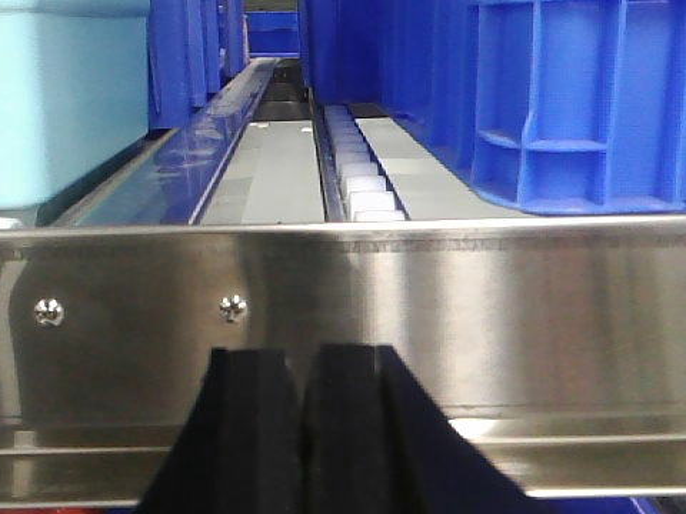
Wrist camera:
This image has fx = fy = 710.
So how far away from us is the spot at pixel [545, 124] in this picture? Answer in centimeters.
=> Approximately 27.4 cm.
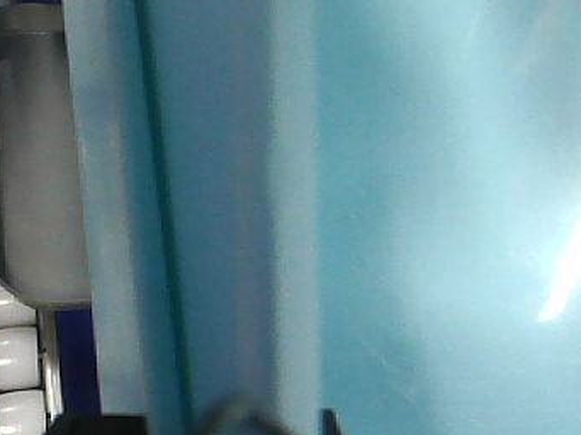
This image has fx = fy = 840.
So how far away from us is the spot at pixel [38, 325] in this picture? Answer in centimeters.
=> Approximately 42.4 cm.
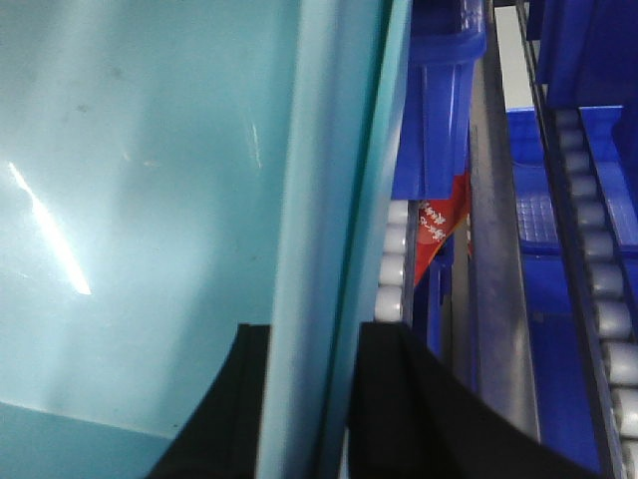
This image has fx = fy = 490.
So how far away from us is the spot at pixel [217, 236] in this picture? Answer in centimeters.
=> Approximately 20.3 cm.
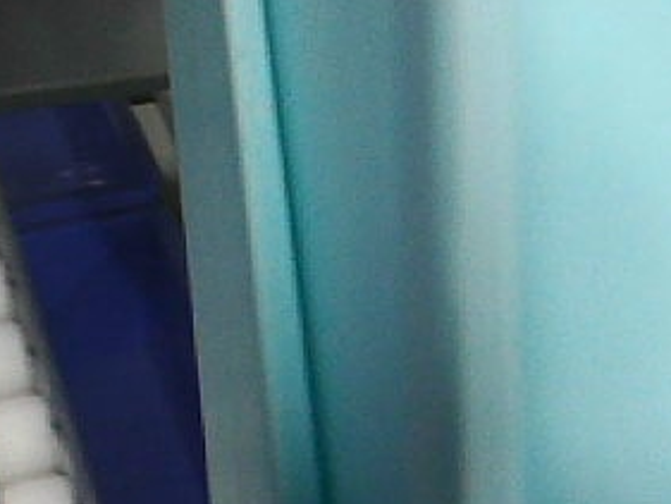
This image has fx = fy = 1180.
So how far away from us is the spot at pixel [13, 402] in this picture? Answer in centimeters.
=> Approximately 42.3 cm.
